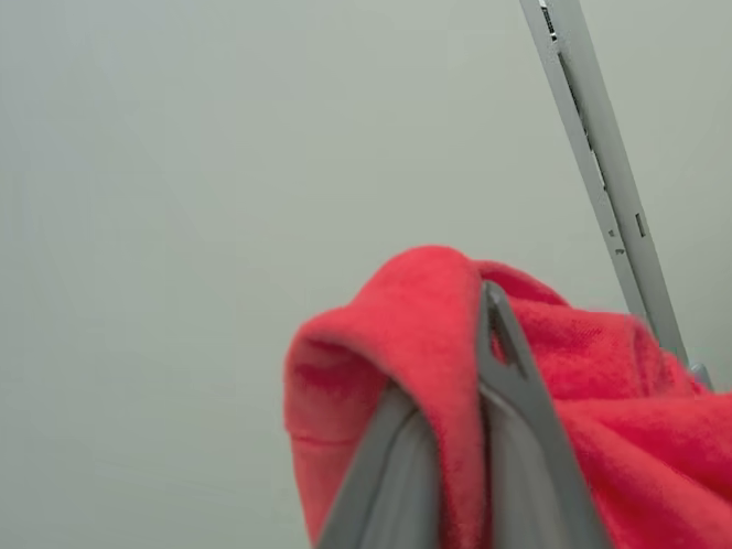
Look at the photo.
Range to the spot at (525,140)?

62.6 centimeters.

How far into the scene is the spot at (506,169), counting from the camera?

62.0 centimeters.

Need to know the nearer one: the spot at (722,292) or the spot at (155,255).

The spot at (155,255).

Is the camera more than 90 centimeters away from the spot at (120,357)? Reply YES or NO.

NO.

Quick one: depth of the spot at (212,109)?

50.5 centimeters.

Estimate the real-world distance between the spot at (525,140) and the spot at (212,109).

34.9 centimeters.

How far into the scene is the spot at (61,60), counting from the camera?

45.7 centimeters.

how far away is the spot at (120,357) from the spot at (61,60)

24.8 centimeters.

